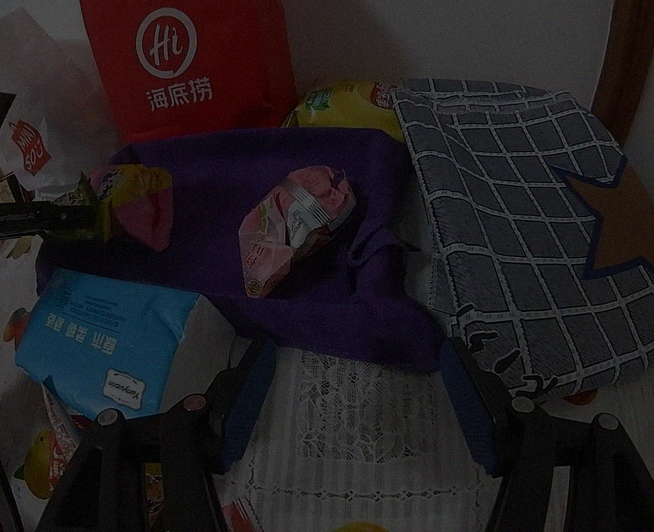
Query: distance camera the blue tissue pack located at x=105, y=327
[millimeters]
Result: 139
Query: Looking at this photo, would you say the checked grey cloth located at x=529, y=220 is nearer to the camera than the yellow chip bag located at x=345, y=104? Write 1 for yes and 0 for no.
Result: 1
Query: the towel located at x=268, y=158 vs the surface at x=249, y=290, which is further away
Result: towel located at x=268, y=158
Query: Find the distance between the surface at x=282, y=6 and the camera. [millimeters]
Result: 271
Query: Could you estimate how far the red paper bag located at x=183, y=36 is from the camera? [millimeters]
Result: 229
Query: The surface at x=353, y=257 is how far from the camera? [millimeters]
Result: 188
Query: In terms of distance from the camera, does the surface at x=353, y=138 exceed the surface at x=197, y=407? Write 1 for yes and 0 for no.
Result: 1
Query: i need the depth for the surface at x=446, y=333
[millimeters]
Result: 178
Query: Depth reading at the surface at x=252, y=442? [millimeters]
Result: 155
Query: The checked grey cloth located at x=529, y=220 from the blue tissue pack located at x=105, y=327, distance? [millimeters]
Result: 293
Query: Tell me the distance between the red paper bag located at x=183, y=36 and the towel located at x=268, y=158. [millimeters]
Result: 168
